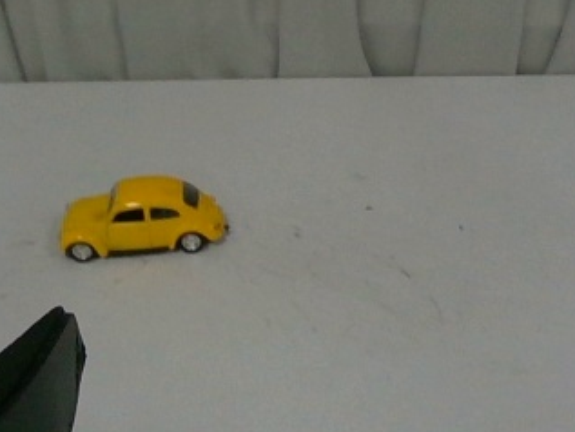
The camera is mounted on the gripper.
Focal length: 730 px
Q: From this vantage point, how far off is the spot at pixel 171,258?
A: Around 20.3 in.
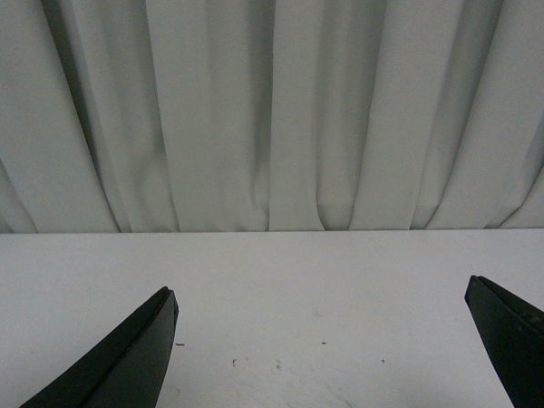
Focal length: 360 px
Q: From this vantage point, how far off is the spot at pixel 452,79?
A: Around 17.0 in.
